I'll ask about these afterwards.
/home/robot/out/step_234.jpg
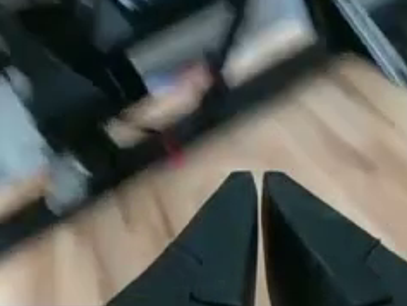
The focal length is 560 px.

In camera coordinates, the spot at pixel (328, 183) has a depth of 57 centimeters.
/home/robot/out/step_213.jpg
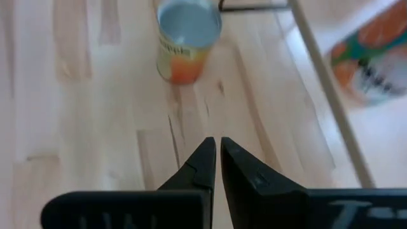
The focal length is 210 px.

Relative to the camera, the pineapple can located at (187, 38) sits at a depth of 21 centimeters.
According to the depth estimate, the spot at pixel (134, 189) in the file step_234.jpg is 72 centimeters from the camera.
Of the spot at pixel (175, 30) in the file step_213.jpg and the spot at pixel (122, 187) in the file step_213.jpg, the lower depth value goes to the spot at pixel (175, 30) in the file step_213.jpg.
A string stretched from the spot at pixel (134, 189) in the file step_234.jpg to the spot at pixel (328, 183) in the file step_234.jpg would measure 26 centimeters.
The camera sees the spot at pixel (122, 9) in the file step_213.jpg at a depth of 31 centimeters.
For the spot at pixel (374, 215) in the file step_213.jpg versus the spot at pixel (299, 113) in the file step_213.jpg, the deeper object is the spot at pixel (299, 113) in the file step_213.jpg.
